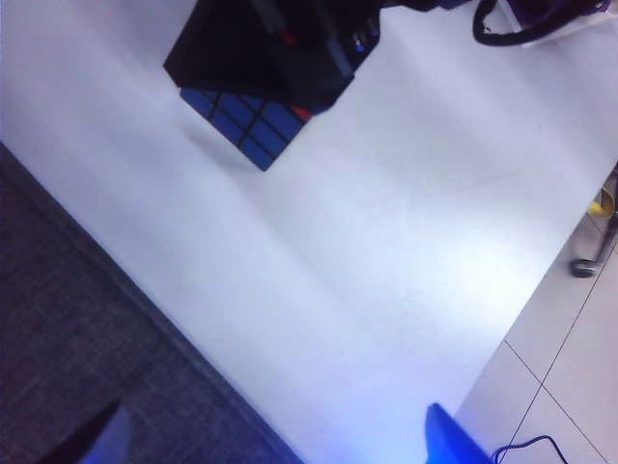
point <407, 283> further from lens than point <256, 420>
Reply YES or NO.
YES
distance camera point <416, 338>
~0.250 m
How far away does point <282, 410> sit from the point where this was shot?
~0.210 m
